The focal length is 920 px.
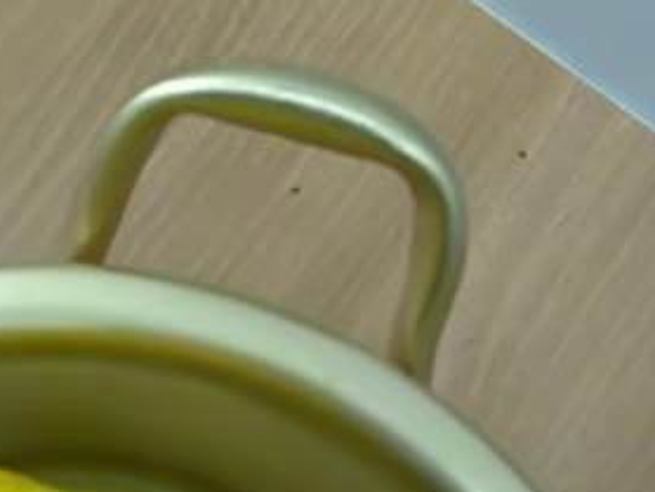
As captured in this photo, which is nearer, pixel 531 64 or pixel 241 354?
pixel 241 354

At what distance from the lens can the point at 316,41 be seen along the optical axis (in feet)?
0.762

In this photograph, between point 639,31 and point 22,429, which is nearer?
point 22,429

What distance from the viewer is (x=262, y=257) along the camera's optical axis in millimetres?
208

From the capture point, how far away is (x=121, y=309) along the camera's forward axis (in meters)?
0.122

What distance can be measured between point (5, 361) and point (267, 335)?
0.037m

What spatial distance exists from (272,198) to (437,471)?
0.339ft

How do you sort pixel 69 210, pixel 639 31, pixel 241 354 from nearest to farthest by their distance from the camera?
pixel 241 354, pixel 69 210, pixel 639 31

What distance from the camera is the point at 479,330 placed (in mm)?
212

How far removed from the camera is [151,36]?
0.733ft

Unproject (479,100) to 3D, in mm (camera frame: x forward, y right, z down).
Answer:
(235, 35, -34)

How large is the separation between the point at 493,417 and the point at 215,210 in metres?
0.077

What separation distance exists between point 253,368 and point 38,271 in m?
0.033

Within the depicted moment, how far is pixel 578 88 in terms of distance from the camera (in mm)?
242

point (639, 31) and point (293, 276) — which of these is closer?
point (293, 276)

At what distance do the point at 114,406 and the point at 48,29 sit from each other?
0.119 m

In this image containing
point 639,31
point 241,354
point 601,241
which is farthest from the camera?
point 639,31

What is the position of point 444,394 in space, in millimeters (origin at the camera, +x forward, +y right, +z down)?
(205, 25, 33)

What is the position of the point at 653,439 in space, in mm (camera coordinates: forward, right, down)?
(211, 71, 43)

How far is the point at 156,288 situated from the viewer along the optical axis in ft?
0.407

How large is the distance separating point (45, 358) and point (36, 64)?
0.368 feet

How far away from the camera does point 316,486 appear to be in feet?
0.457

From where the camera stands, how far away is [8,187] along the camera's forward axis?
0.201 metres
